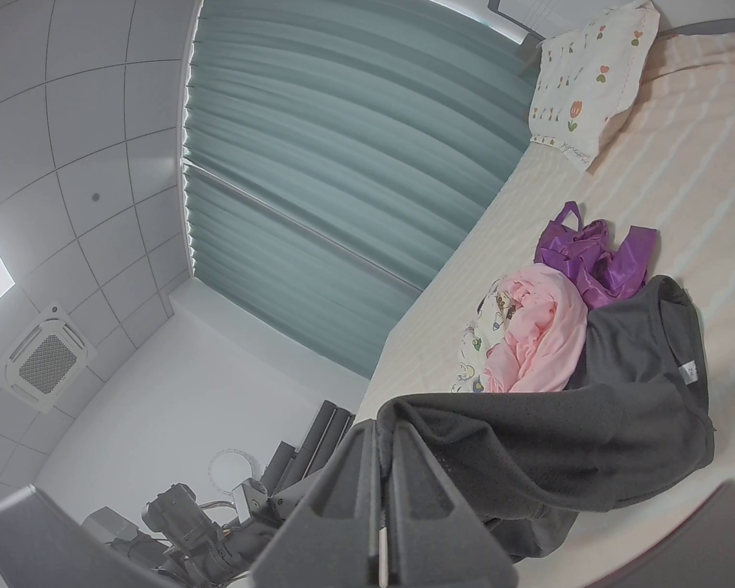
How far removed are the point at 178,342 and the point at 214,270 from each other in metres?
1.051

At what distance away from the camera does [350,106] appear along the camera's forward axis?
1316 millimetres

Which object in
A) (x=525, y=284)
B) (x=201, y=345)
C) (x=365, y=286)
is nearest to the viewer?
(x=525, y=284)

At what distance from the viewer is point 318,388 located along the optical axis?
111.29 inches

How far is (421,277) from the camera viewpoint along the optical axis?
1.924 m

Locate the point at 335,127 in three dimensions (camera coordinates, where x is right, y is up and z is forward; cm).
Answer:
(-20.9, 106.3, 142.3)

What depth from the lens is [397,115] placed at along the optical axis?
4.183 ft

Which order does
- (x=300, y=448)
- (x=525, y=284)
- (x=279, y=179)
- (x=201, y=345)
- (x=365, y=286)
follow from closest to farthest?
1. (x=525, y=284)
2. (x=279, y=179)
3. (x=365, y=286)
4. (x=300, y=448)
5. (x=201, y=345)

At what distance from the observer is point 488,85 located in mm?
1025

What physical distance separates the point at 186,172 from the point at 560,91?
287.6 centimetres

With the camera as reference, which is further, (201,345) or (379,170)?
(201,345)

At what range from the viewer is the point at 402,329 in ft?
5.143

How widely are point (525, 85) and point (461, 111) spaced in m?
0.395

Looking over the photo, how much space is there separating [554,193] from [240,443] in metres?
3.231

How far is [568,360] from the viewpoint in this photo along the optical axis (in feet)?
0.833

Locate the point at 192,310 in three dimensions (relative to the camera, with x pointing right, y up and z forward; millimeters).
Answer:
(-2188, -204, 2772)

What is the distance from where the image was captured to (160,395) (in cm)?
227.7

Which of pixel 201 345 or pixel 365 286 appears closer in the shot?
pixel 365 286

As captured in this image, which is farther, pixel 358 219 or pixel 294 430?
pixel 294 430

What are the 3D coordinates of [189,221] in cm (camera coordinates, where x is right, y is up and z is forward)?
(-202.6, 81.9, 243.0)

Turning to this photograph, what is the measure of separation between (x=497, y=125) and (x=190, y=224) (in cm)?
305.8

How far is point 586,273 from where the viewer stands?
27.3cm

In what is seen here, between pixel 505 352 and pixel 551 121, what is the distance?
0.726 metres
